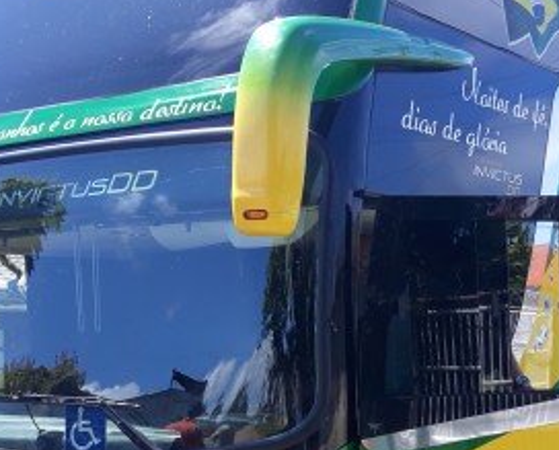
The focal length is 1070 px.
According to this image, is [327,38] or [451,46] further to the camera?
[451,46]

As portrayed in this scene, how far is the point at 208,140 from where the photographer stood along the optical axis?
4.25 m

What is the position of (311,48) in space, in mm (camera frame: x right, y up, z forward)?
(105, 571, 3512)

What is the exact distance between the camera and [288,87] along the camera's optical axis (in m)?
3.36

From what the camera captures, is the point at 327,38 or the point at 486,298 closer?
the point at 327,38

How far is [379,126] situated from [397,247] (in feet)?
1.62

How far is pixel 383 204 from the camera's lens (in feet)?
14.1

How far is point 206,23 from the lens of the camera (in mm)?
4587

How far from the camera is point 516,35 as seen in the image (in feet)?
17.7

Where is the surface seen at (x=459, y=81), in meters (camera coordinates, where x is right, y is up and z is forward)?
(0.81, 0.65, 4.84)

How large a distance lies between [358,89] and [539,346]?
150 centimetres

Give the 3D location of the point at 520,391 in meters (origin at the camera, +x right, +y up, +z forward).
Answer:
(1.08, -0.74, 4.68)

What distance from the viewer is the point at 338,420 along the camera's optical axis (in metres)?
4.02

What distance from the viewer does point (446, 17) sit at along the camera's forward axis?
4.88 m

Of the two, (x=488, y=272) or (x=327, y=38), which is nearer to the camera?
(x=327, y=38)

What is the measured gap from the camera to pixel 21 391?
4432 millimetres

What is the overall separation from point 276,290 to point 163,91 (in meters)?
1.01

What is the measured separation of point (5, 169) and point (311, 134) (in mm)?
1484

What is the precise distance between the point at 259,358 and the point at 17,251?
50.7 inches

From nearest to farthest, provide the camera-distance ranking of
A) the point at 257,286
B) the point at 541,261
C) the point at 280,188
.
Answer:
1. the point at 280,188
2. the point at 257,286
3. the point at 541,261

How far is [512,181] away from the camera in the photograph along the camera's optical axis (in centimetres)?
503

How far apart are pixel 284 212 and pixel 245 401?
1035 millimetres

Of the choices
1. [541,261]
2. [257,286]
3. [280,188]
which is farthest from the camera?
[541,261]
